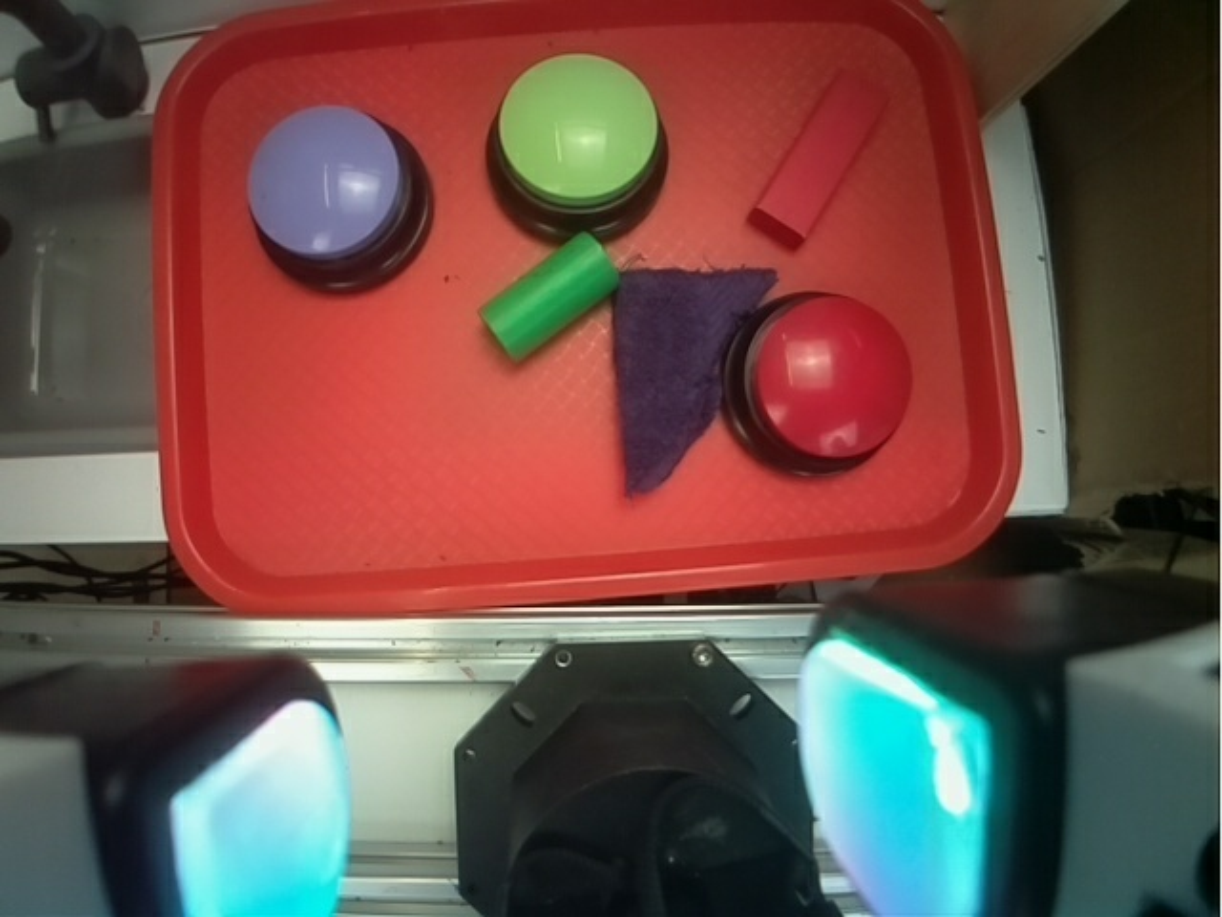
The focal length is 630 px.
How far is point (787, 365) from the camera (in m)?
0.273
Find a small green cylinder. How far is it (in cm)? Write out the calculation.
Pixel: (547, 295)
Opposite edges: (494, 339), (607, 254)
Span in pixels = sqrt((607 - 494)^2 + (339 - 254)^2) = 141 px
True span ≈ 6.2 cm
Depth = focal length * true span / span in pixels = 630 * 6.2 / 141 = 27.7 cm
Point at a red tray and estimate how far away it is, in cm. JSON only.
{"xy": [380, 518], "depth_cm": 29.7}
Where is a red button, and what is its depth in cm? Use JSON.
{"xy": [825, 379], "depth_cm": 27.1}
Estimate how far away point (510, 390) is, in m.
0.301
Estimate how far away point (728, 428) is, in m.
0.303
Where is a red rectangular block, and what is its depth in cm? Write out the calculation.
Pixel: (816, 161)
Opposite edges: (795, 143), (847, 175)
Span in pixels = sqrt((847 - 795)^2 + (175 - 143)^2) = 61 px
True span ≈ 3.0 cm
Depth = focal length * true span / span in pixels = 630 * 3.0 / 61 = 31.0 cm
